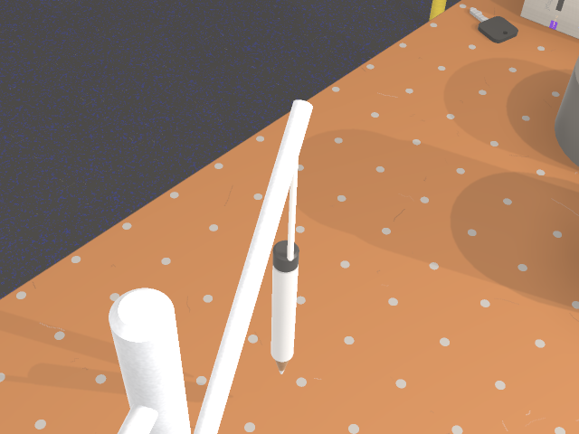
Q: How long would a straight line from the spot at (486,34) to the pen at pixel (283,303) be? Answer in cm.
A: 35.5 centimeters
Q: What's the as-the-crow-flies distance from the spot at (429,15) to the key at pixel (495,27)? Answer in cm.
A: 125.4 centimeters
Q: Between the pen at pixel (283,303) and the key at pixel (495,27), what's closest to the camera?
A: The pen
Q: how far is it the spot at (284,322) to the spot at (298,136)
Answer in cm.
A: 11.1 centimeters
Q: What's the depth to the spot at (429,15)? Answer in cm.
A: 182.7 centimeters
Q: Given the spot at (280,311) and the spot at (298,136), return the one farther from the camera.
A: The spot at (280,311)
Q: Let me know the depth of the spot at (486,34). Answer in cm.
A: 61.6 centimeters
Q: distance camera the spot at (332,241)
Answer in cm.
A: 48.4 centimeters
